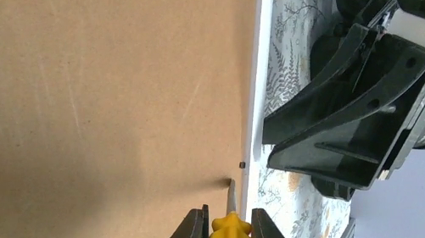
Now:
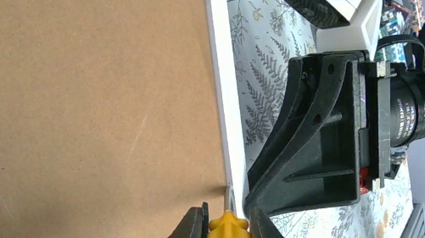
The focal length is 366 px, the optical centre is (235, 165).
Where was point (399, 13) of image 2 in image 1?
hidden
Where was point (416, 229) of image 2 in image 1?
out of view
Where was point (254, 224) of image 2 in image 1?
on the gripper
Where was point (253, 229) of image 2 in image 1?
on the gripper
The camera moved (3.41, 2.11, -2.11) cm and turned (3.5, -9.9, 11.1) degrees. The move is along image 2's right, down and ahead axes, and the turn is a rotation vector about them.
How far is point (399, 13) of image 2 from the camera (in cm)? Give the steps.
Match in image 1: hidden, so can't triangulate
Estimated depth ≈ 45.5 cm
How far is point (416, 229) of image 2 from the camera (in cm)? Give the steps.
Match in image 1: out of view, so can't triangulate
Estimated depth ≈ 77.3 cm
